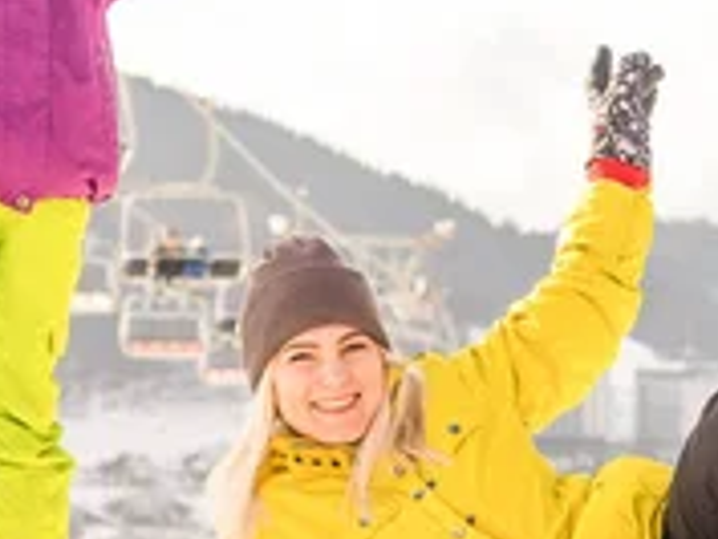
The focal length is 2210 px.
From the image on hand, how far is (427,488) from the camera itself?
282cm

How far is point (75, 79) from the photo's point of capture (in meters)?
3.37

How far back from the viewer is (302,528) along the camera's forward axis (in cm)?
286

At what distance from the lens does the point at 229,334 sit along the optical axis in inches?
477

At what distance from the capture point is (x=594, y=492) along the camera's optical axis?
2848 millimetres

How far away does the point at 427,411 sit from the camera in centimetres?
286

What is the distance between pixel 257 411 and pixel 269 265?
208 mm

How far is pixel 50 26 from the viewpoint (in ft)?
11.0

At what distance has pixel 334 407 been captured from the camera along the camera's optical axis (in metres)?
2.88

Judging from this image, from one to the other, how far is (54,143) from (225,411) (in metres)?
48.4

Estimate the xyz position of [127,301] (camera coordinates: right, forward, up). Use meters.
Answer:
(-1.28, 12.20, -0.18)

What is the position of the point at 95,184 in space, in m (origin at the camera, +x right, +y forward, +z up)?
(-0.41, 3.45, 0.13)

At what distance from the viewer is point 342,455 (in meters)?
2.88

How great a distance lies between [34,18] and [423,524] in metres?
1.05

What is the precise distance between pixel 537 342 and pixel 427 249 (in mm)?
11062

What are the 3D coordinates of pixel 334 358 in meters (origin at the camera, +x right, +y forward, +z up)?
(-0.03, 2.89, -0.12)
